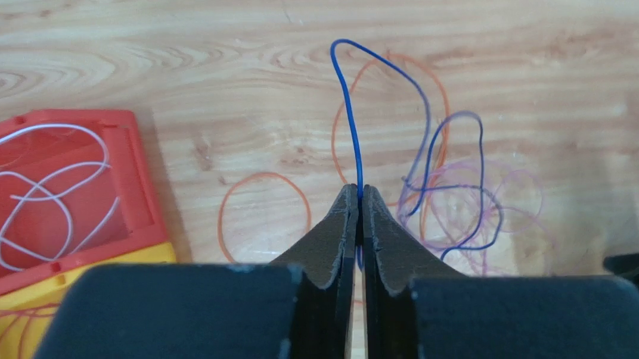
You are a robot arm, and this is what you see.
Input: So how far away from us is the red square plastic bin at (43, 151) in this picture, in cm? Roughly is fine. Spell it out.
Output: thirty-five centimetres
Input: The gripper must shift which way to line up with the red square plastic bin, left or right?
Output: left
